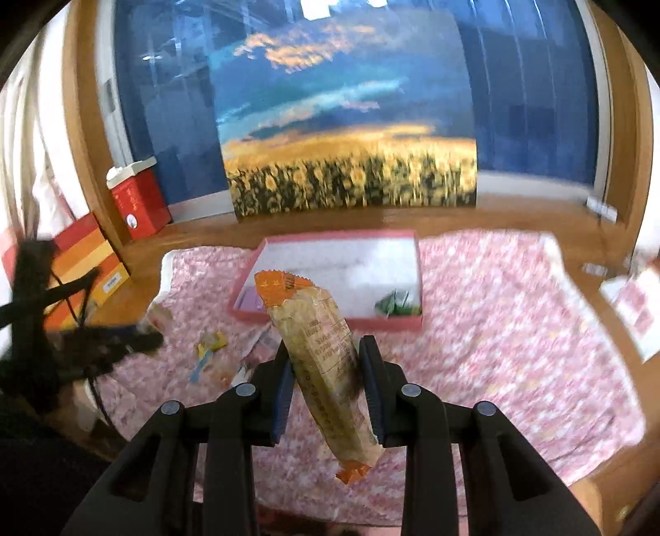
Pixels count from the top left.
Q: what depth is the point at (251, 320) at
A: 36.1 centimeters.
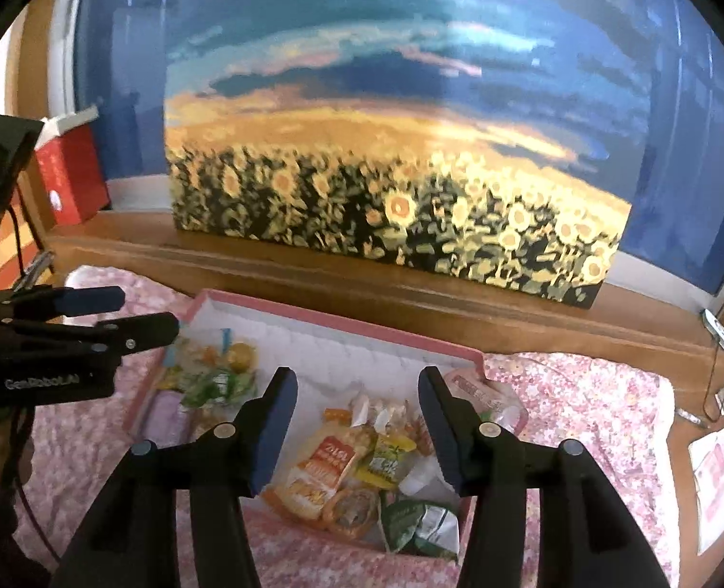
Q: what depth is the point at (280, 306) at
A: 26.6 centimeters.
